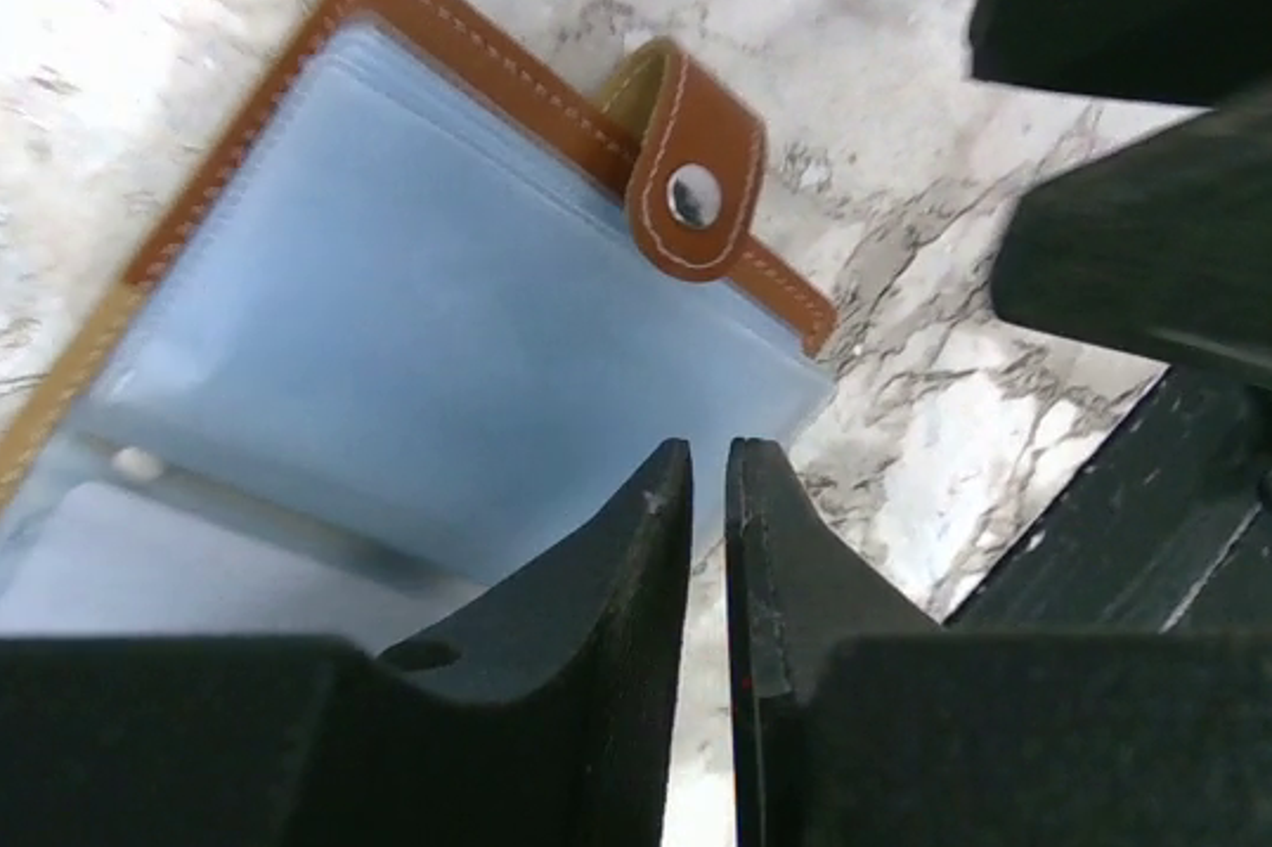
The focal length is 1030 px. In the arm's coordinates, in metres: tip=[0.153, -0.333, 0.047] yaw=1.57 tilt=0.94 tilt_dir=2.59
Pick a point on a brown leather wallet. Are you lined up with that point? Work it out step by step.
Brown leather wallet: at (386, 296)
Spot straight below the gripper: (623, 428)
Gap right in the image ≈ -0.038 m
Gap up in the image ≈ 0.024 m
Image right, in the arm's axes = (cos(yaw), sin(yaw)) = (cos(1.57), sin(1.57)) = (0.001, 1.000)
Image up, in the arm's axes = (-sin(yaw), cos(yaw)) = (-1.000, 0.001)
Move = gap right × image right + gap up × image up = -0.038 × (0.001, 1.000) + 0.024 × (-1.000, 0.001) = (-0.024, -0.038) m
New position = tip + move = (0.153, -0.333) + (-0.024, -0.038) = (0.129, -0.371) m
Length of the move = √((-0.024)² + (-0.038)²) = 0.045 m
Lined up (within 0.02 m)? 0.045 ≥ 0.02, so no
